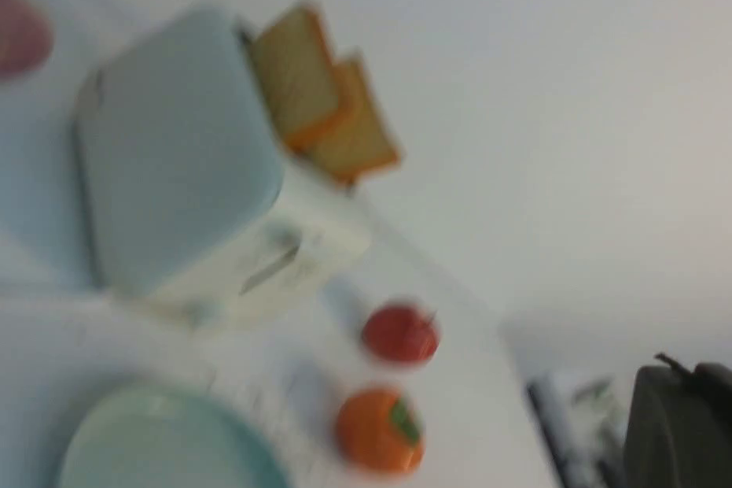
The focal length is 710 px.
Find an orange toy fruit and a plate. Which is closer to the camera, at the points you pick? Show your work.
Orange toy fruit: at (378, 430), depth ~ 57.9 cm
Plate: at (165, 452), depth ~ 43.5 cm
Compare the depths: 43.5 < 57.9
Answer: plate
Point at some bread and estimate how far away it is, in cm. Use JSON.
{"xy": [291, 53], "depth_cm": 48.5}
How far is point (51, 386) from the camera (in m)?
0.39
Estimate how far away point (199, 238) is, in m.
0.43
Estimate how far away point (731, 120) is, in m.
0.98
